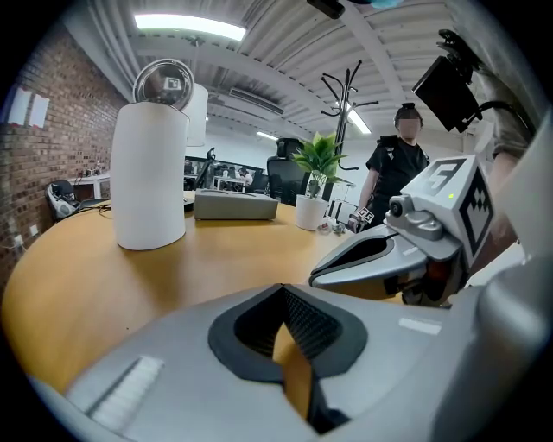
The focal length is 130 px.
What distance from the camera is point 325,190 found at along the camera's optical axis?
792 millimetres

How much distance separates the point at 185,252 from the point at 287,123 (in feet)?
15.681

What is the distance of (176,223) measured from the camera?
0.194 m

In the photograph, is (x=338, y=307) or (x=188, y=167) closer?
(x=338, y=307)

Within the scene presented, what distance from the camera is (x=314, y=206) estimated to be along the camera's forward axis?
381mm

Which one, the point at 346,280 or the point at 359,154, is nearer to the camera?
the point at 346,280

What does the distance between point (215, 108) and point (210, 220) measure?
4857 mm

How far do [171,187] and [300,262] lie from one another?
9.84 inches

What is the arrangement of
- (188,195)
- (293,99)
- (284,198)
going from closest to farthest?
(188,195) → (284,198) → (293,99)

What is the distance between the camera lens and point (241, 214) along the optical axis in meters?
0.362

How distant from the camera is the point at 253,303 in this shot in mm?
76

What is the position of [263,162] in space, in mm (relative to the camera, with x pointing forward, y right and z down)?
(5107, -623, -2361)

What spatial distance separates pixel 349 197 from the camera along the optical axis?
3502 millimetres

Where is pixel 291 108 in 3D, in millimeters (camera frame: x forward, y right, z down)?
(2908, 339, -3041)

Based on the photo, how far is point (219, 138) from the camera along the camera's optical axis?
13.352 ft

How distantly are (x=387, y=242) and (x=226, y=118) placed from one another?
565.7cm

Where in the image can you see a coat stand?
(345,94)

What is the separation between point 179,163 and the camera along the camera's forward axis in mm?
173
